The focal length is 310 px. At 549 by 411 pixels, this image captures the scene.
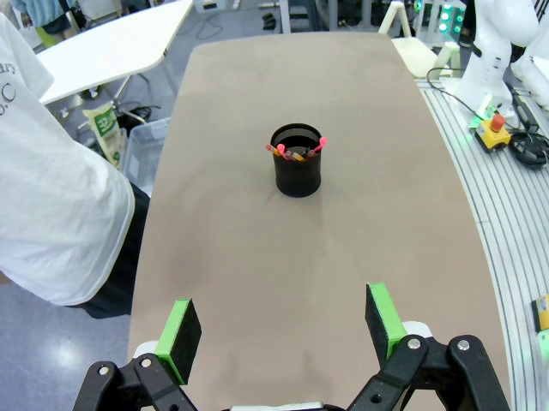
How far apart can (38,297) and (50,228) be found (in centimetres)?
151.6

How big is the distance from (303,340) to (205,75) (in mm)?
683

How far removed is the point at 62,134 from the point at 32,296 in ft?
5.296

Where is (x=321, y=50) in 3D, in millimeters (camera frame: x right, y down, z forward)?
(122, -455, 775)

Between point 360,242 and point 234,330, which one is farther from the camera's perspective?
point 360,242

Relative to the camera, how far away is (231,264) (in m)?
0.490

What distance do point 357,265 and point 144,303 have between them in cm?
35.0

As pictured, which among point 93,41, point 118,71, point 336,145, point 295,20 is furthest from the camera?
point 295,20

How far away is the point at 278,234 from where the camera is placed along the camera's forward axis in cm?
50.9

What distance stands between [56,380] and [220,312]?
1564 mm

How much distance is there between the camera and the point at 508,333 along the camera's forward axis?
1.621 ft

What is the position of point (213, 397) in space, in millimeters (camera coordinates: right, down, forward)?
(-92, 265, 387)

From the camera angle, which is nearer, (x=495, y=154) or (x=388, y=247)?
(x=388, y=247)

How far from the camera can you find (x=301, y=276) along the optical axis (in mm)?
471

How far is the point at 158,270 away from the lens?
49.4 centimetres

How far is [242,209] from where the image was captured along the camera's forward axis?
0.539 metres

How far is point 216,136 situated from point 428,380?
61.6cm

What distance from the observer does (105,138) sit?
167.2 centimetres

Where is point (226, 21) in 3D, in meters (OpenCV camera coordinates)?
(-0.539, -2.051, 2.846)

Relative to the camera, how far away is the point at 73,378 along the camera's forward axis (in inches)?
48.35

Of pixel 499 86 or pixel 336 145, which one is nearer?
pixel 336 145

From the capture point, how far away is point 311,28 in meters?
2.272

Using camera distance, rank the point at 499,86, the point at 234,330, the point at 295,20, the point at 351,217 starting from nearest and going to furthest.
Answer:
the point at 234,330
the point at 351,217
the point at 499,86
the point at 295,20
